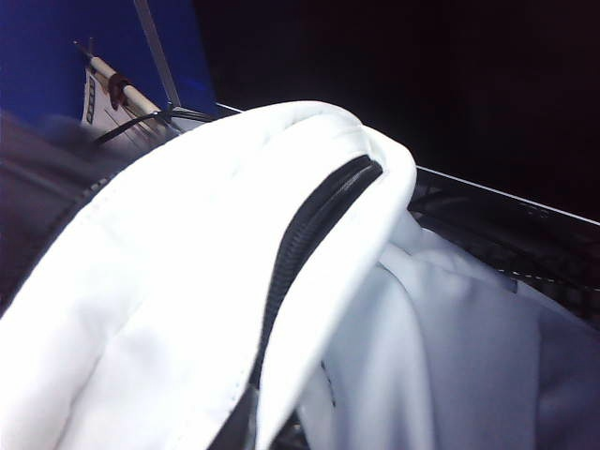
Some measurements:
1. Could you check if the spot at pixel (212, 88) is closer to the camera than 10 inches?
nope
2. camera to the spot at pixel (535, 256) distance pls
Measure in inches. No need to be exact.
Around 16 inches.
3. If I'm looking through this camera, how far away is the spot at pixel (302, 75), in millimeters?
Around 363 millimeters.
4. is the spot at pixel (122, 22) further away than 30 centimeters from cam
yep
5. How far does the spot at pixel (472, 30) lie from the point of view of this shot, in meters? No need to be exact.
Looks like 0.26 meters.
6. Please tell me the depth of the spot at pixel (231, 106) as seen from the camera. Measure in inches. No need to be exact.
Somewhere near 18 inches.
